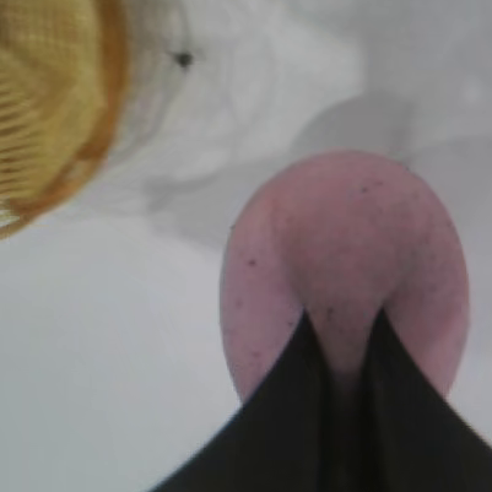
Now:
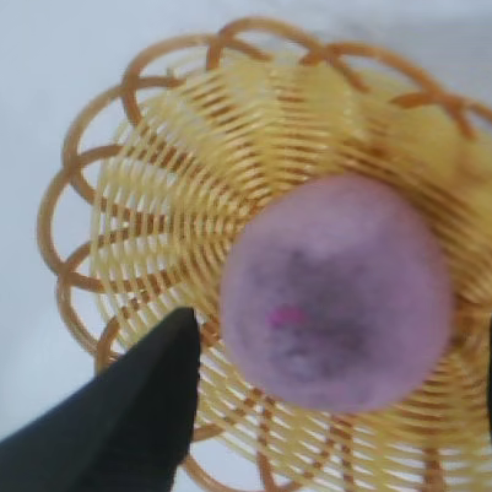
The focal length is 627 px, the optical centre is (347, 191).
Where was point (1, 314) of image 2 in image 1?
out of view
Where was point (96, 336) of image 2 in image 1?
out of view
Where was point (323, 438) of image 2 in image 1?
out of view
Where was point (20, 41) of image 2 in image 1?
out of view
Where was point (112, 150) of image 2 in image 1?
out of view
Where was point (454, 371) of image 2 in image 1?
[6, 65]
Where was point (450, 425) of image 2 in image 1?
[19, 121]
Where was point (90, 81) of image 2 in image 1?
out of view
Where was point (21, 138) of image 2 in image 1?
out of view
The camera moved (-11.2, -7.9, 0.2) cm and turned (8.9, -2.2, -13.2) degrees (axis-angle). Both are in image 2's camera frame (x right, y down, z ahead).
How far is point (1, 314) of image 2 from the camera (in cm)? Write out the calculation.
In image 1: out of view, so can't triangulate
Depth ≈ 23.4 cm
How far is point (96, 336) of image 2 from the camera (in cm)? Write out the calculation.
In image 1: out of view, so can't triangulate
Depth ≈ 18.0 cm
